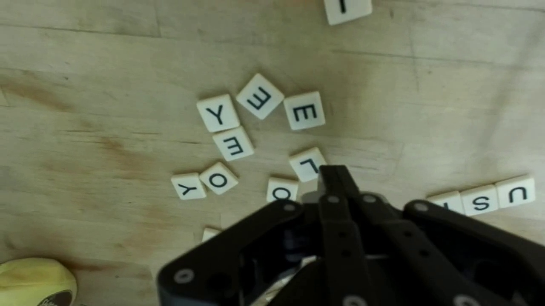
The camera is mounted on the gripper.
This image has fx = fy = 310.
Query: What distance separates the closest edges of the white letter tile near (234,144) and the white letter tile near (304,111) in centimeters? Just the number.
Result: 2.6
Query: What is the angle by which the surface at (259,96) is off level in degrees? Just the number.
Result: 1
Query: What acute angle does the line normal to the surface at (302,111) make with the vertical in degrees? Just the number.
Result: 1
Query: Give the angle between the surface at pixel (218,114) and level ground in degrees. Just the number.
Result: 2
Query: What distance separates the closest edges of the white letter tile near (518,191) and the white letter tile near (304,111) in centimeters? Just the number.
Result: 10.7
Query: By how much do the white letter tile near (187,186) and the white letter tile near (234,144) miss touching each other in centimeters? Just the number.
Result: 2.4
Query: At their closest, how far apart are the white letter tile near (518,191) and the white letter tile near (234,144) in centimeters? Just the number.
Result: 14.1
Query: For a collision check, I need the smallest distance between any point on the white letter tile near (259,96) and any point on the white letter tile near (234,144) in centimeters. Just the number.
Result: 1.2
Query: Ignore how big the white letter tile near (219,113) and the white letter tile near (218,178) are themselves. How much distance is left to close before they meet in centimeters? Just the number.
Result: 2.3
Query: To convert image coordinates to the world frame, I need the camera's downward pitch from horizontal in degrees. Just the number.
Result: 55
